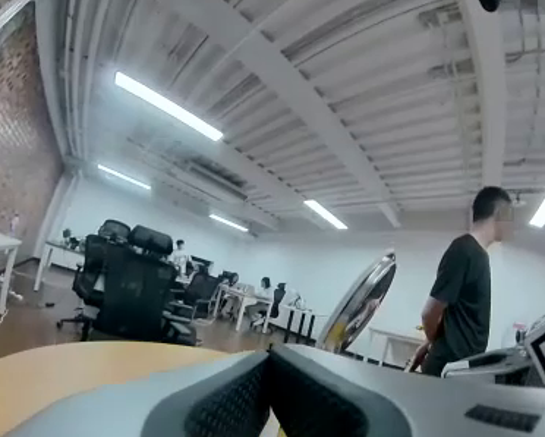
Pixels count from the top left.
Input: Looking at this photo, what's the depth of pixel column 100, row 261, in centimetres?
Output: roughly 176.1 cm
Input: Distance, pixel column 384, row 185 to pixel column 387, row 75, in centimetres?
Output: roughly 184.0 cm
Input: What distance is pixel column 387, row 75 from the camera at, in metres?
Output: roughly 1.647 m
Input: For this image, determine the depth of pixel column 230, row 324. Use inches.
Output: roughly 158.3 in
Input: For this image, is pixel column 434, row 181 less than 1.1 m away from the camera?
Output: no
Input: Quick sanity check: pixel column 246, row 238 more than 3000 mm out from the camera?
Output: yes
